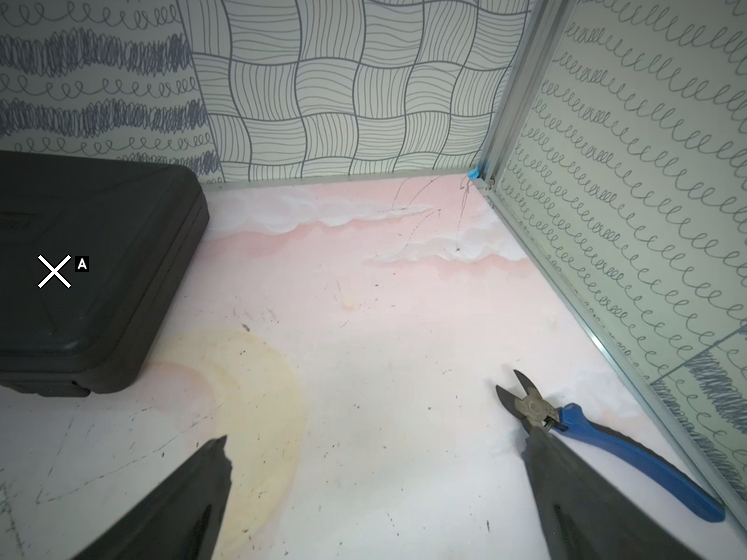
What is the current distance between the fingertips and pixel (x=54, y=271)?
9.4 inches
